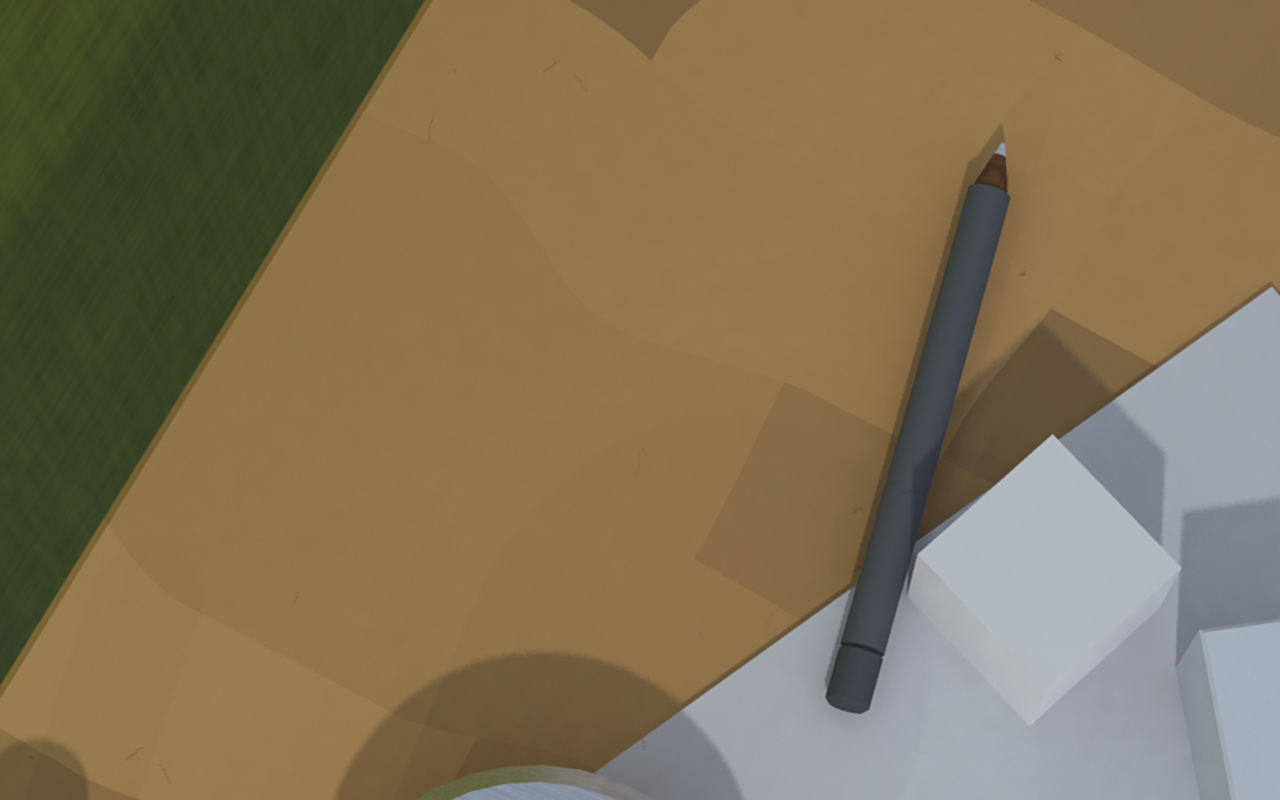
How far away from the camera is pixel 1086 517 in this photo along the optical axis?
2.278 feet

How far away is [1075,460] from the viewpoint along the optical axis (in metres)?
0.697

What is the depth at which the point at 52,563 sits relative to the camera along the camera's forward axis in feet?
4.329

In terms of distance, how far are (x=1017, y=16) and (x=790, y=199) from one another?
0.208 feet

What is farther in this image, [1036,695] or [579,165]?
[579,165]

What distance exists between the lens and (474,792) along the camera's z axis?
26.85 inches

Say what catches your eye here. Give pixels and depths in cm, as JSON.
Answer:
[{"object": "pen", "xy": [920, 440], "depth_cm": 72.7}]

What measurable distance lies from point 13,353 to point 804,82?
0.468m

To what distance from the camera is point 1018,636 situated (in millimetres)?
688

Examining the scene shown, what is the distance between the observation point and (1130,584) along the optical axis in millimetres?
690

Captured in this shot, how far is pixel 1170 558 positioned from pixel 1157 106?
114 millimetres

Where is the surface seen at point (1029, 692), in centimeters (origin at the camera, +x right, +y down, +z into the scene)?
(7.6, 5.7, 69.8)

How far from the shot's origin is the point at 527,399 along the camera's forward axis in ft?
2.435

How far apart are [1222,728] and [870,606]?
3.02 inches

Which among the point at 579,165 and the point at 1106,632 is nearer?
the point at 1106,632

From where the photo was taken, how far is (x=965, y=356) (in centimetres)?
73.5

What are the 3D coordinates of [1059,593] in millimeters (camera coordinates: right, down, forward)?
(80, 37, 690)

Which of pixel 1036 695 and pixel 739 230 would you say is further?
pixel 739 230
